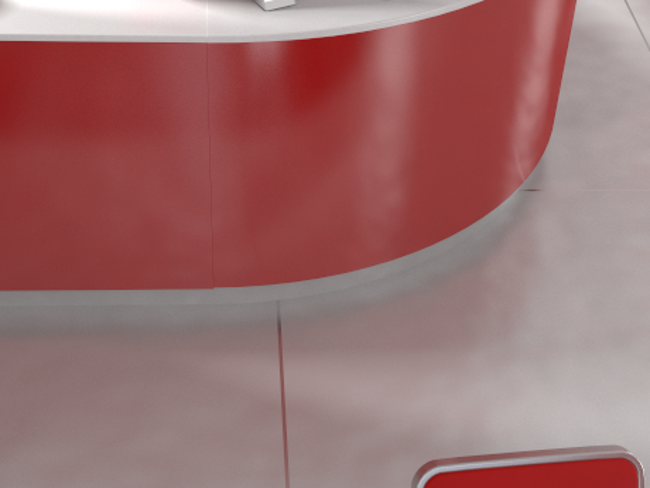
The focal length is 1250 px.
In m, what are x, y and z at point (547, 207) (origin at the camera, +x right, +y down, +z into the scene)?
(0.73, -0.12, 4.09)

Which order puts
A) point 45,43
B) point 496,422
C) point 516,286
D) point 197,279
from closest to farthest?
1. point 45,43
2. point 496,422
3. point 197,279
4. point 516,286

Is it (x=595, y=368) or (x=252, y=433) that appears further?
(x=595, y=368)

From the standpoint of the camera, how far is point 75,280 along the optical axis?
11.5 feet

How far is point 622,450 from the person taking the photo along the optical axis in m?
2.07

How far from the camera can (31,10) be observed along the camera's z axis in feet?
10.3

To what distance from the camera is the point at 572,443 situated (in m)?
3.26

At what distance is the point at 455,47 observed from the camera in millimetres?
3353

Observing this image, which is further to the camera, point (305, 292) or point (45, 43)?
point (305, 292)

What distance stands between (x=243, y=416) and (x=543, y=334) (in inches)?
36.2

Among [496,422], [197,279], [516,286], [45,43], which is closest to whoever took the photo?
[45,43]

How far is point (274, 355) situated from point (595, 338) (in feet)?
3.04

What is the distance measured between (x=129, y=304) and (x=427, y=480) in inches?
69.8

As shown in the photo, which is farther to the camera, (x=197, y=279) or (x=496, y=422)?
(x=197, y=279)

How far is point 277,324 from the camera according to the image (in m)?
3.59

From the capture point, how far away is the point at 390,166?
11.4ft

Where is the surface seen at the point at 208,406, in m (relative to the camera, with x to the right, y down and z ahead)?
(-0.31, 0.43, 3.31)

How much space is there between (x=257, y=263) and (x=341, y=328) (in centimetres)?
30

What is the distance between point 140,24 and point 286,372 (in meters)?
1.00

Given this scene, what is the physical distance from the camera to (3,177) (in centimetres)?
329

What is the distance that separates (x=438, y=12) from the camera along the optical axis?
325 cm

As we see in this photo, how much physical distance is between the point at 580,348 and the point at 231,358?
99 centimetres

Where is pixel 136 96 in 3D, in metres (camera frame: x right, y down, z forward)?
(-0.47, -0.36, 3.17)
